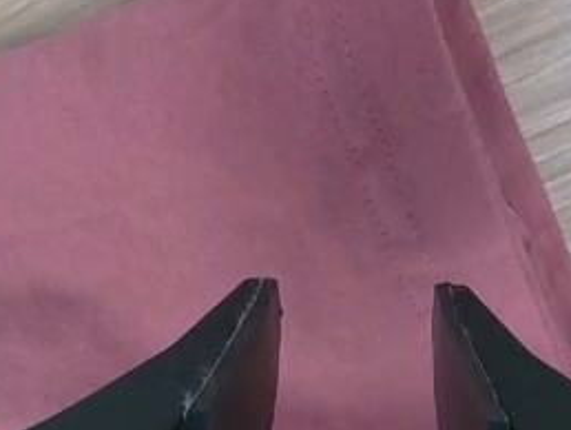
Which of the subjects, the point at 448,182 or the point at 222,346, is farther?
the point at 448,182

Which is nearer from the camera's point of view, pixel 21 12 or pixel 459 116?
pixel 459 116

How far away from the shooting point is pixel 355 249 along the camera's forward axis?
184mm

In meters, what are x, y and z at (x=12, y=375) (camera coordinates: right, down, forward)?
(-0.064, 0.038, 0.210)

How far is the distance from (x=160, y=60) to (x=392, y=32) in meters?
0.049

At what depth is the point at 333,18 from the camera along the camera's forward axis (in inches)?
6.56

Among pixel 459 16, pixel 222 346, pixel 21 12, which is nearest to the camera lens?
pixel 222 346

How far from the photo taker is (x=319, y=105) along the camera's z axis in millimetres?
174

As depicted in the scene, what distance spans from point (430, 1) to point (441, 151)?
0.098ft

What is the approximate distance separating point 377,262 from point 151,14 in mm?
69

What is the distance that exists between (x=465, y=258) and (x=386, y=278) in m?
0.018

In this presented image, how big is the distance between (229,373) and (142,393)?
0.42 inches

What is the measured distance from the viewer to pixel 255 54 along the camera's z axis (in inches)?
6.82

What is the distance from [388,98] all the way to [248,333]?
0.228 ft

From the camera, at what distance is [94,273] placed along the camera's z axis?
20.1 cm

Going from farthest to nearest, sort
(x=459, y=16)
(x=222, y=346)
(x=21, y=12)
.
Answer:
(x=21, y=12) > (x=459, y=16) > (x=222, y=346)

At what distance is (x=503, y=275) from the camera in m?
0.176

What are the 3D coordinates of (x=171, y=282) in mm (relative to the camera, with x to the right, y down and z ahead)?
(-25, 15, 198)

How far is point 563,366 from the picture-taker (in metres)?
0.172

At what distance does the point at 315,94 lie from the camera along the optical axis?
17.3cm

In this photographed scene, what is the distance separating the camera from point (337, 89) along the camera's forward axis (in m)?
0.171

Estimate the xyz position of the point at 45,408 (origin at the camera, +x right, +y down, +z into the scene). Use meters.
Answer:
(-0.056, 0.045, 0.210)

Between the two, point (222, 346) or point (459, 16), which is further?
point (459, 16)
